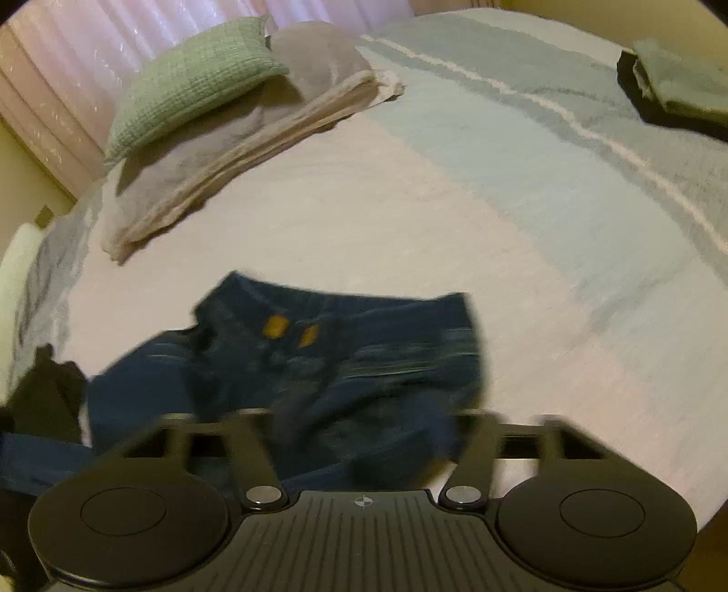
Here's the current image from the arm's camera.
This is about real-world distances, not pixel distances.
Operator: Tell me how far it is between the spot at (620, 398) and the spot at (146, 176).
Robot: 92.6 cm
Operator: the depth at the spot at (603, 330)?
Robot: 28.2 cm
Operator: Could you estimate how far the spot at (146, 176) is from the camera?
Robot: 62.6 cm
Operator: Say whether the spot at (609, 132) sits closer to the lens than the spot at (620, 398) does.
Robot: No
